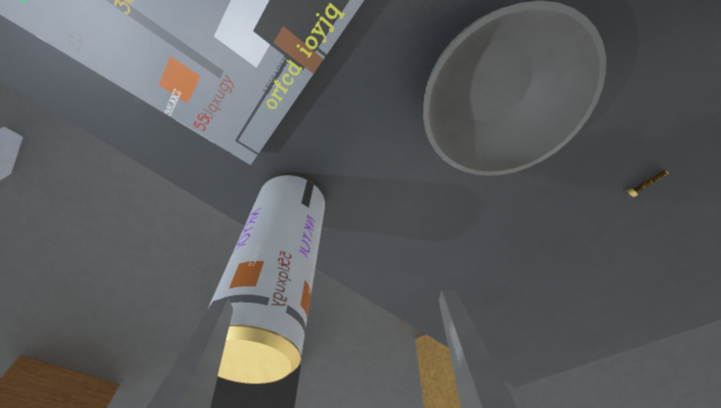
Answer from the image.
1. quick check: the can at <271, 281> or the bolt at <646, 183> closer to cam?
the can
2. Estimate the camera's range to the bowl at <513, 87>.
200 millimetres
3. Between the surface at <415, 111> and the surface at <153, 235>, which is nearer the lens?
the surface at <415, 111>
